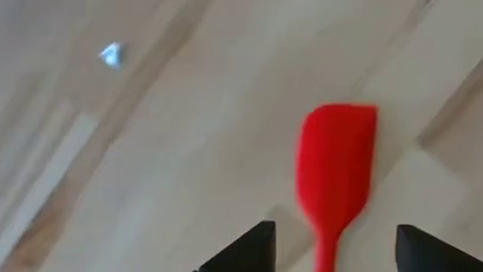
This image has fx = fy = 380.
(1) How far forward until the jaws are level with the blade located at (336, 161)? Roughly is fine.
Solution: ~9 centimetres.
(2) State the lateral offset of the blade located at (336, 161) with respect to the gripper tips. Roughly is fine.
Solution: Right: 1 centimetre.
